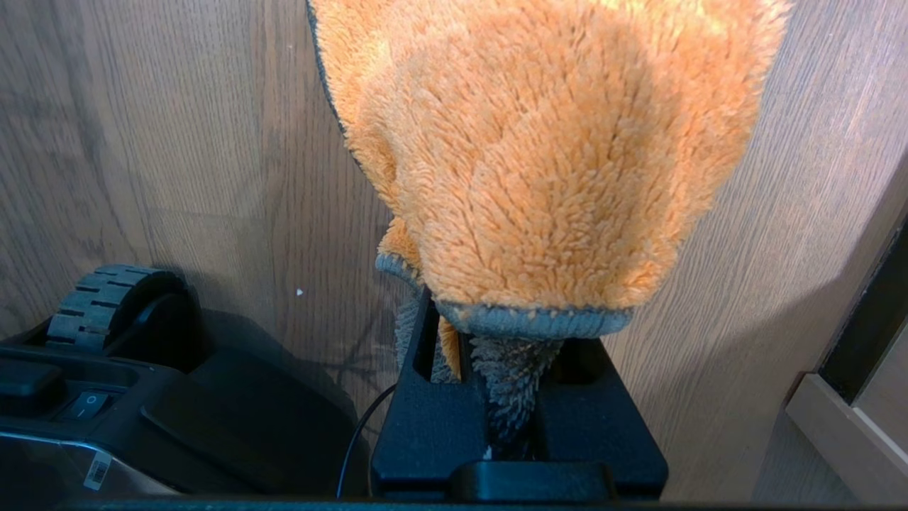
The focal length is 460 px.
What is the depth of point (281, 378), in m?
0.518
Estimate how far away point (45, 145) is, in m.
0.442
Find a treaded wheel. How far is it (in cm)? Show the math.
Position in the image: (118, 289)
Edge pixels: (88, 274), (126, 329)
Apparent size = √((126 - 88)² + (329 - 274)²) = 67 px
Physical size ≈ 6.3 cm
Depth = focal length · physical size / apparent size = 460 · 6.3 / 67 = 43.3 cm
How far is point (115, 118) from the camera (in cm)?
42.6
